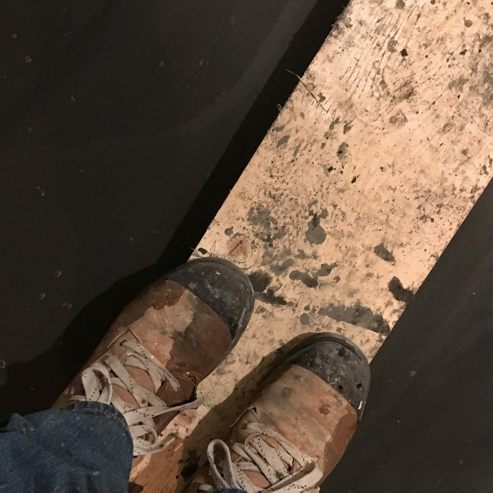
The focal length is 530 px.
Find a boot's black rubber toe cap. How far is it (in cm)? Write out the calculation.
Position in the image: (335, 366)
Edge pixels: (302, 341), (368, 390)
Apparent size = √((368 − 302)² + (390 − 341)²) = 82 px
Physical size ≈ 8.3 cm
Distance = focal length × physical size / apparent size = 530 × 8.3 / 82 = 53.6 cm
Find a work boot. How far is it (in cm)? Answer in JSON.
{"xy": [291, 430], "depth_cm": 51.4}
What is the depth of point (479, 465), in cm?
62.8
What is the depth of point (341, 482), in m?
0.629
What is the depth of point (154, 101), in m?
0.602
